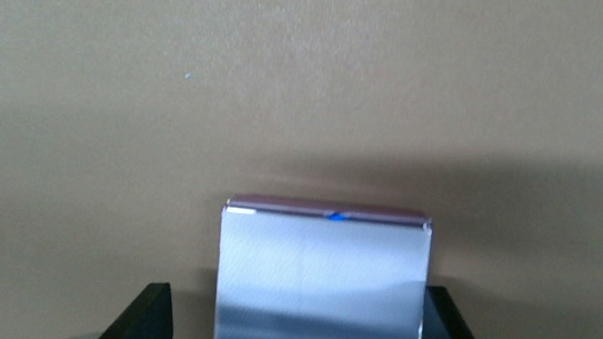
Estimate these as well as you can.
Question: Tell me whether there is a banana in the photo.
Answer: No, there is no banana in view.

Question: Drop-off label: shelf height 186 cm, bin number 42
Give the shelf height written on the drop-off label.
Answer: 186 cm

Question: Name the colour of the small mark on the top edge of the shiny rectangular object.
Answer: The small mark is blue.

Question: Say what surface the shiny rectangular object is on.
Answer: On a plain brownish surface

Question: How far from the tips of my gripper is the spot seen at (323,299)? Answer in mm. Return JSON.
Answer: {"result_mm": 13}

